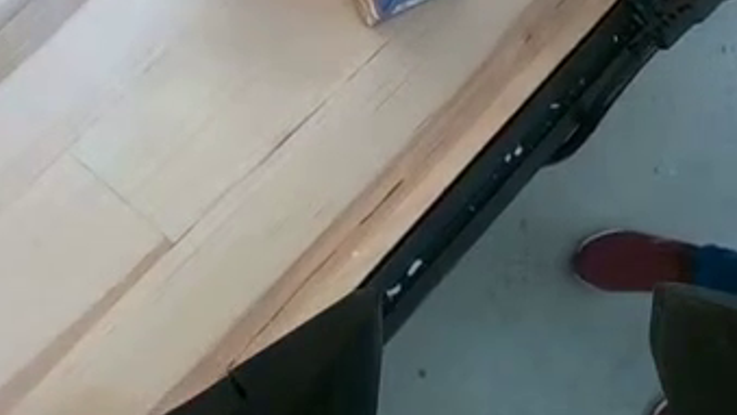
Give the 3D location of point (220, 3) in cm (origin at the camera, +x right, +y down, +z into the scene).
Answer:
(-4.8, -6.8, 23.9)

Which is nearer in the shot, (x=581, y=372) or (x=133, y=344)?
(x=133, y=344)

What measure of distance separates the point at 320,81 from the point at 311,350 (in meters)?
0.175

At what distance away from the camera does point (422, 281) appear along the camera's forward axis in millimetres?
260

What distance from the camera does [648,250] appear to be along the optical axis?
1054mm

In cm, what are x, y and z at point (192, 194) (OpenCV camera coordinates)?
(-5.8, -0.4, 24.2)

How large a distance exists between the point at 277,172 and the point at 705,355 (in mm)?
182

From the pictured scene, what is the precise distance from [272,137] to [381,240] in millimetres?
52

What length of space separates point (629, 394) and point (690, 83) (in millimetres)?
541

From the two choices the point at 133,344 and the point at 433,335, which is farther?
the point at 433,335

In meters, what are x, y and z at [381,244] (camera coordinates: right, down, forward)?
(0.005, 0.013, 0.255)

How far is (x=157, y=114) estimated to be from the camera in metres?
0.238

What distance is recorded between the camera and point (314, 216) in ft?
0.822

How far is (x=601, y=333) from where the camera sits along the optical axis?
113.8 centimetres

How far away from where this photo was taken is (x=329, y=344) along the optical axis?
0.084 meters

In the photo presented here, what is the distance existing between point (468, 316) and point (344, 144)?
0.879 metres

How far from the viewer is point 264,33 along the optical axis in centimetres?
24.2

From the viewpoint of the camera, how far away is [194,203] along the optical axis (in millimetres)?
242

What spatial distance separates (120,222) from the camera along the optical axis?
23.8cm

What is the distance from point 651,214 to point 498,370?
1.209ft

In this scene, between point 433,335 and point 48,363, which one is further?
point 433,335
